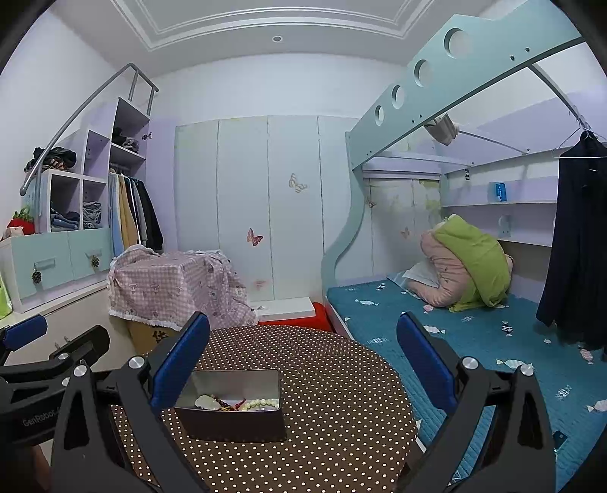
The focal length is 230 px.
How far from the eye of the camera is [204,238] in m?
1.647

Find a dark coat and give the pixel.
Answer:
[580,235]

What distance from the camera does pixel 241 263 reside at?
1.705 meters

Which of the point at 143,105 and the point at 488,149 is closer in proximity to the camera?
the point at 488,149

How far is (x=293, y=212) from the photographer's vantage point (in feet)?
5.619

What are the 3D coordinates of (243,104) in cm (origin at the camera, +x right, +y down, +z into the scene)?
(-47.4, -114.0, 158.1)

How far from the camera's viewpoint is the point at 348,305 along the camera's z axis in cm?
141.0

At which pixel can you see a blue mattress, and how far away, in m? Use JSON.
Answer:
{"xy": [474, 341], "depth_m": 0.767}

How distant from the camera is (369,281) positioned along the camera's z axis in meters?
1.828

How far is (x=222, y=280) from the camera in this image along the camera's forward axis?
53.98 inches

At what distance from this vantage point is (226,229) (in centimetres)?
166.6

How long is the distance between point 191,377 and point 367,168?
1.744m

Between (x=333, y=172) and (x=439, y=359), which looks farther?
(x=333, y=172)

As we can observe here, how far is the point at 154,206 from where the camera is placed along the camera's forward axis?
1487 millimetres

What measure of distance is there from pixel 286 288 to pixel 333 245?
1.567 feet

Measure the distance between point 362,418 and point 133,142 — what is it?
194.3 centimetres

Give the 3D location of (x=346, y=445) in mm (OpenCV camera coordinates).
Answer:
(56, 254, 215)

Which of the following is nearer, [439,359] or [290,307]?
[439,359]

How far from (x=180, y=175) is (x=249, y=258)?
2.776 feet
